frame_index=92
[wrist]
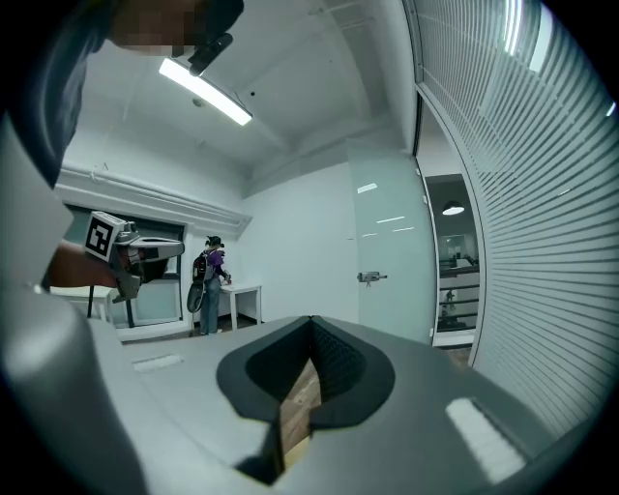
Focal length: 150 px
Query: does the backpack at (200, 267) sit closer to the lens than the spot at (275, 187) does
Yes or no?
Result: yes
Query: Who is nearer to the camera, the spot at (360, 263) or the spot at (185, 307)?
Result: the spot at (360, 263)
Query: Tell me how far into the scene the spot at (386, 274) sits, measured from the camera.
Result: 1.11 meters
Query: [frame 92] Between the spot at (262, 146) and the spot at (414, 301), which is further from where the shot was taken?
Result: the spot at (262, 146)
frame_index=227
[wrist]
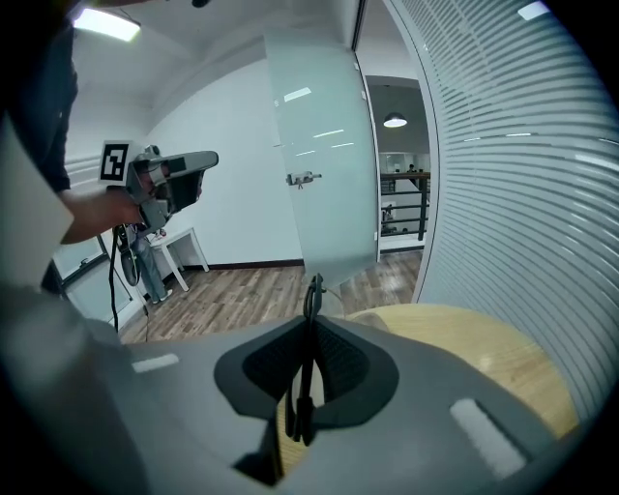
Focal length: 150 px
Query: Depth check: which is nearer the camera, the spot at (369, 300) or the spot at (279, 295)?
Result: the spot at (369, 300)
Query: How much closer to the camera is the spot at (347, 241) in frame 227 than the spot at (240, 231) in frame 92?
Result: 1.53 meters
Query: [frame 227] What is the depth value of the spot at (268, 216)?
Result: 1.65 meters
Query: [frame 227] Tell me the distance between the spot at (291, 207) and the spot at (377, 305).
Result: 1.30 meters
